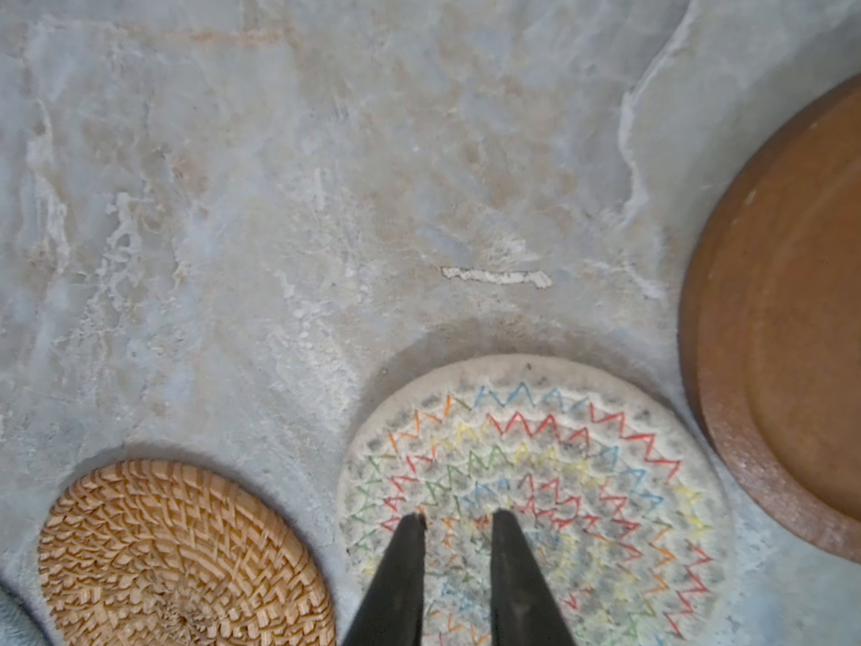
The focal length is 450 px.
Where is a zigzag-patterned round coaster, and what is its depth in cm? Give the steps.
Position in the image: (537, 490)
Opposite edges: (337, 503), (728, 503)
Apparent size = 728 - 337 = 391 px
Real size ≈ 10.5 cm
Distance from the camera = focal length × real size / apparent size = 450 × 10.5 / 391 = 12.1 cm
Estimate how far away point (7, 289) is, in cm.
14.0
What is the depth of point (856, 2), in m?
0.092
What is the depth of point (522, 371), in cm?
11.4
